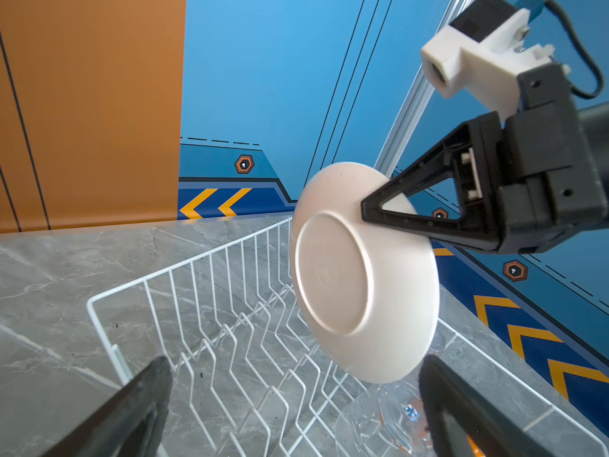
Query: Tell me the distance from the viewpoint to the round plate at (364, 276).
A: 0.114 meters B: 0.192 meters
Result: B: 0.192 meters
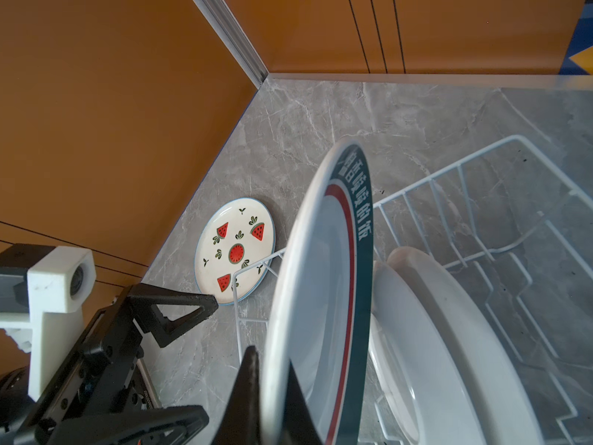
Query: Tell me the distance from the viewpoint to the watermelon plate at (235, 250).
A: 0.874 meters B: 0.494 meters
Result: B: 0.494 meters
